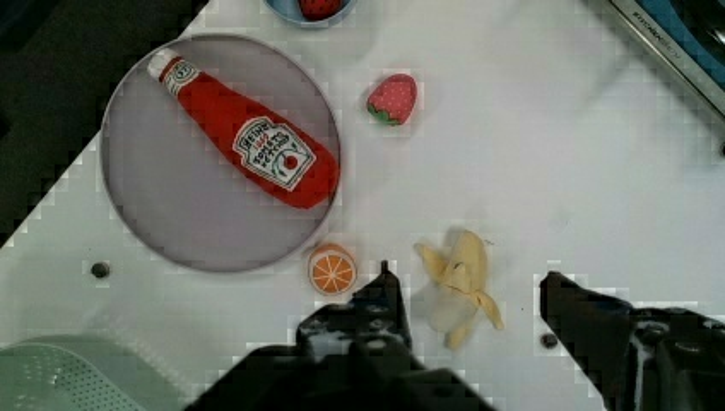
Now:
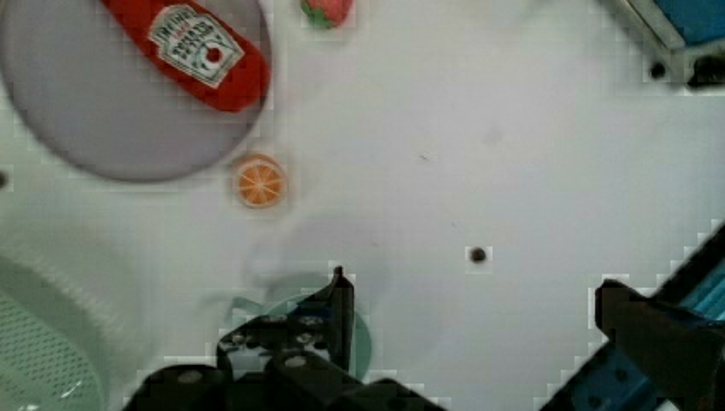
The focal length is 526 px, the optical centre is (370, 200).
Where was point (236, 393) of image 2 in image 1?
on the gripper
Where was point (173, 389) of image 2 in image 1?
on the gripper
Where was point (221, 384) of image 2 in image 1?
on the gripper
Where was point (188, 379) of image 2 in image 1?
on the gripper
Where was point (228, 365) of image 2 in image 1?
on the gripper
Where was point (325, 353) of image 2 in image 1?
on the gripper
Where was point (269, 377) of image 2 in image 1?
on the gripper
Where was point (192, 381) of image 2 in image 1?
on the gripper
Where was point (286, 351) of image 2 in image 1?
on the gripper
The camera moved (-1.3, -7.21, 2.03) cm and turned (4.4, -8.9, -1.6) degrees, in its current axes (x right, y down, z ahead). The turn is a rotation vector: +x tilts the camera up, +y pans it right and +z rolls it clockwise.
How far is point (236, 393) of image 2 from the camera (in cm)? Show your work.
Same point in image 1: it moves with the camera, so can't triangulate
Estimated depth: about 10.0 cm
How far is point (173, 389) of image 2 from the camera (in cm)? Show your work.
Same point in image 1: it moves with the camera, so can't triangulate
Estimated depth: about 9.4 cm
